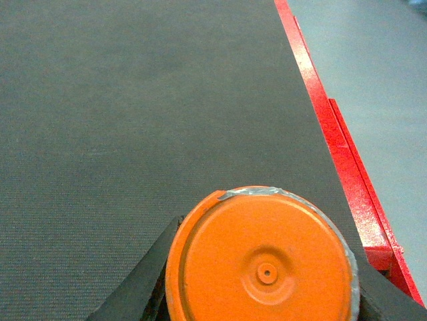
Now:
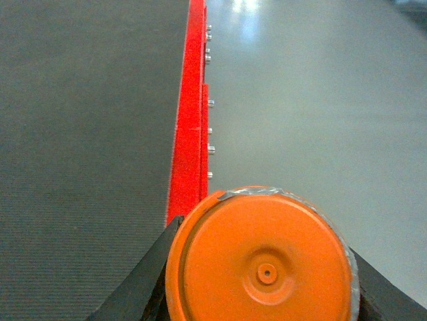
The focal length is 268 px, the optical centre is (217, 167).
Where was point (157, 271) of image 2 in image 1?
on the gripper
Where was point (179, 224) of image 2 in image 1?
on the gripper
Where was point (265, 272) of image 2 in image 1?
moved
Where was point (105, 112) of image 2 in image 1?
[254, 129]
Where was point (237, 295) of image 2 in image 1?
moved
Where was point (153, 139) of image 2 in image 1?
[314, 158]
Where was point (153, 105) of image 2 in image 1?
[296, 122]
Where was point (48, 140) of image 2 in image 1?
[214, 160]
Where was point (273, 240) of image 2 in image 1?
moved
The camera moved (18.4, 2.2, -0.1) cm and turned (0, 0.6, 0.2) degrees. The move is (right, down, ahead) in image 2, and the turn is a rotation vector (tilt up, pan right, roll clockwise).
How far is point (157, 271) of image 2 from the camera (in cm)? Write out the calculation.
Match in image 1: it moves with the camera, so can't triangulate
Depth by eye ≈ 6.3 cm
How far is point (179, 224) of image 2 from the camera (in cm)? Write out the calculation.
Match in image 1: it moves with the camera, so can't triangulate
Depth by eye ≈ 7.6 cm
